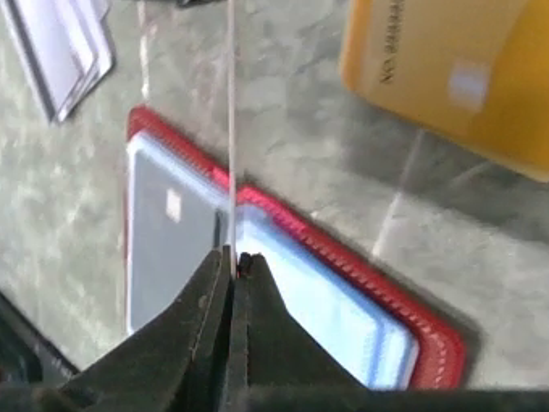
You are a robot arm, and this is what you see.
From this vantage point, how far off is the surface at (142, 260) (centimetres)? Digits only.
27.4
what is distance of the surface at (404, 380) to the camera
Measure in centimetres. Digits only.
17.7
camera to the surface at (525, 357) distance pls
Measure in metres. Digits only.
0.160
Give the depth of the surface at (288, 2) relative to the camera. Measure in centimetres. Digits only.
19.1
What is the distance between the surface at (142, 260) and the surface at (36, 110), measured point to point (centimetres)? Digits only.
12.7
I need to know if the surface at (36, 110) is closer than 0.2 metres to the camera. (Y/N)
N
